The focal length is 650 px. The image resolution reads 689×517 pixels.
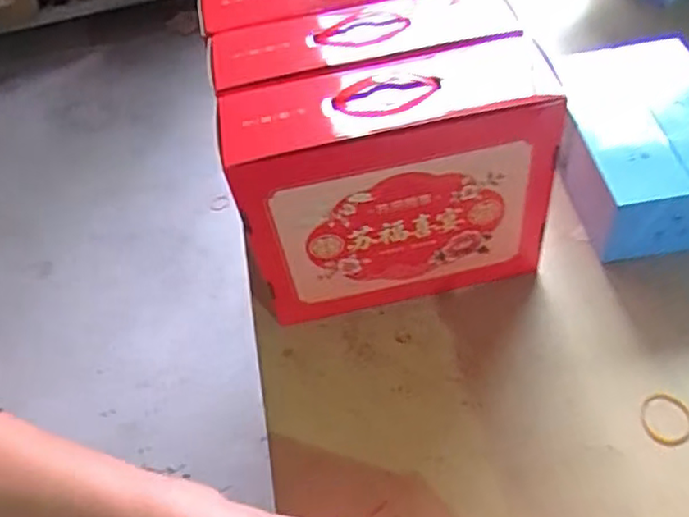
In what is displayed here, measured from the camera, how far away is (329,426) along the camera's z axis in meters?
0.727

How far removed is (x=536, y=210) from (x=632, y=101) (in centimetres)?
36.2

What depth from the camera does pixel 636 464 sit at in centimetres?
65.8

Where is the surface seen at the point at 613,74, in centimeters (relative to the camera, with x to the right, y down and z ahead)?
(39.0, -26.7, 92.3)

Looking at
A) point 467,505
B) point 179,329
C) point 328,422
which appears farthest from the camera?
point 179,329

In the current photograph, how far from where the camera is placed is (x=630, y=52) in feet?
2.962

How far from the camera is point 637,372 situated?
0.725 meters

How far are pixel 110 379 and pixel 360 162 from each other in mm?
1234

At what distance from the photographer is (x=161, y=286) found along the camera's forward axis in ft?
5.921

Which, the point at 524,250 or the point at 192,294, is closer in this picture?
the point at 524,250

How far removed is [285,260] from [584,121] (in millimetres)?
539

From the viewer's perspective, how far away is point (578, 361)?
742 mm

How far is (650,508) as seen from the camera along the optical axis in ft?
2.080

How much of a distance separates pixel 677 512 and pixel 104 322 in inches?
60.17

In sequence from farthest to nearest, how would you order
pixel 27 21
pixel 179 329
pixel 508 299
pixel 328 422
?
pixel 27 21
pixel 179 329
pixel 508 299
pixel 328 422

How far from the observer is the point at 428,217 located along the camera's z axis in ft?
2.305

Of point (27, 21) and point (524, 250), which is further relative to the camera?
point (27, 21)

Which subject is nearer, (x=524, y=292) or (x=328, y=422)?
(x=328, y=422)

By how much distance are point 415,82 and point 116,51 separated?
208.2cm

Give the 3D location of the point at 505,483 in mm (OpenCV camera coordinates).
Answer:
(168, 234, 664)

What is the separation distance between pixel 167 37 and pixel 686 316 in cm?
229.1

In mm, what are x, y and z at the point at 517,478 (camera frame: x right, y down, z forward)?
(181, 229, 665)

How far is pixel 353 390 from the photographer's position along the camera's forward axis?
75.4 centimetres
